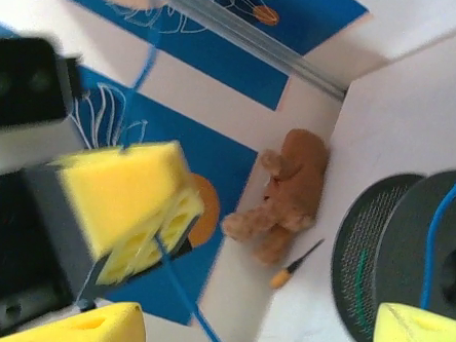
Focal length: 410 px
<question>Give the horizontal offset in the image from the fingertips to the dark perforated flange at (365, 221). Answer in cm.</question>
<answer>Right by 10.5 centimetres.</answer>
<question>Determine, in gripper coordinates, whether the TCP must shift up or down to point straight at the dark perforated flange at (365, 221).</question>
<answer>Down.</answer>
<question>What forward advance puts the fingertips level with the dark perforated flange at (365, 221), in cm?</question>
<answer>26.9 centimetres.</answer>
